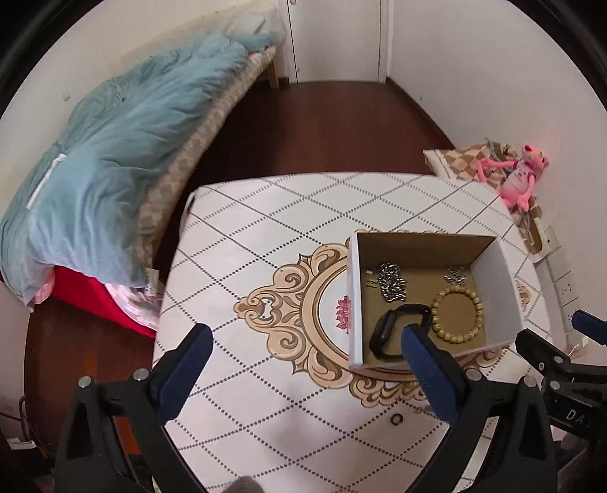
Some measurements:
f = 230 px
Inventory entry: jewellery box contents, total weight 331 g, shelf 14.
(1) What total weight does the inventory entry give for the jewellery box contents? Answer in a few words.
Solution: 331 g
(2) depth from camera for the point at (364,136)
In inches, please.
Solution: 46.6 in
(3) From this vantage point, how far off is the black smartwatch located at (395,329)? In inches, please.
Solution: 9.0 in
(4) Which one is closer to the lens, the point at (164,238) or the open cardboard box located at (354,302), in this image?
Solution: The open cardboard box located at (354,302)
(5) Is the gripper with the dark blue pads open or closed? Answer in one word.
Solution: open
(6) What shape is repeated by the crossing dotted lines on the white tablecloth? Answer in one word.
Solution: diamonds
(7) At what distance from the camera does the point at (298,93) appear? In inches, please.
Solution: 63.2 in
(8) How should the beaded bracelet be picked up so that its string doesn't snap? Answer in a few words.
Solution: lift it gently without pulling
